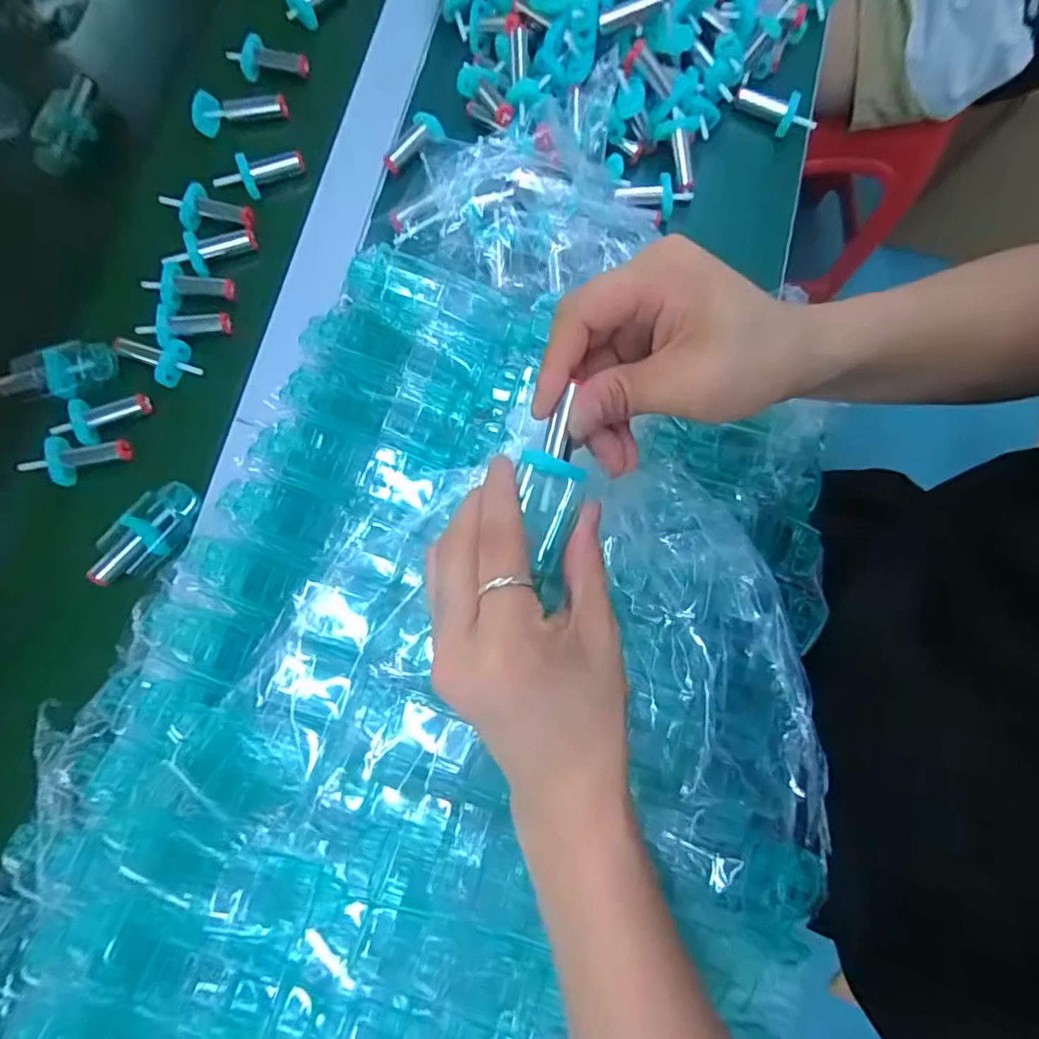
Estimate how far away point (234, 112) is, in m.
0.403
